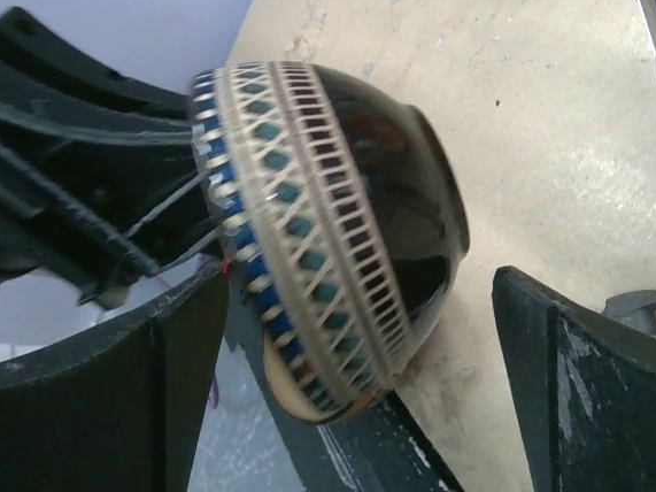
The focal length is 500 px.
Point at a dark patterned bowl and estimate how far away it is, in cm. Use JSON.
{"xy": [337, 209], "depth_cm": 11.1}
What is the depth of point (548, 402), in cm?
10.6
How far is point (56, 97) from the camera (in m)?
0.167
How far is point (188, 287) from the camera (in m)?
0.122
